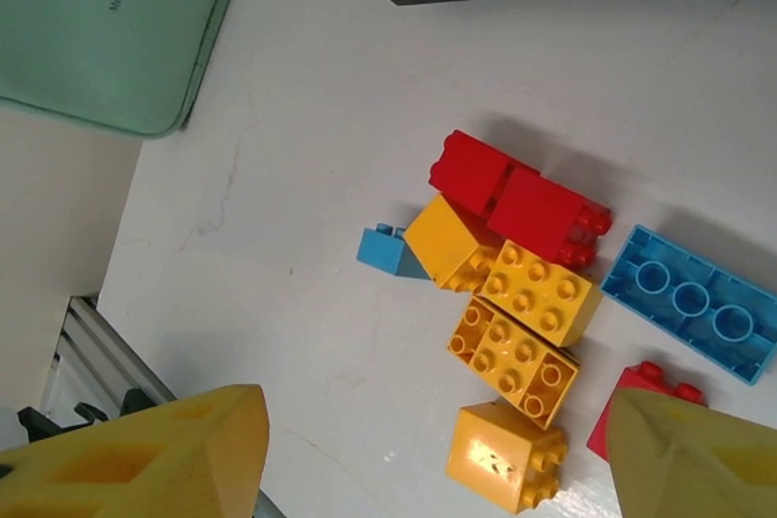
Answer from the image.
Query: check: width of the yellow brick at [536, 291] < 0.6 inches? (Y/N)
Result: N.
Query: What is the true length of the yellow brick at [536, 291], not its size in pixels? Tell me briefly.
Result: Somewhere around 1.9 inches.
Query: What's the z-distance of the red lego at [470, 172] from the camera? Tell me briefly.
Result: Somewhere near 10.2 inches.
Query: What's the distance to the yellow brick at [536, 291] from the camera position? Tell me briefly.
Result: Approximately 9.5 inches.
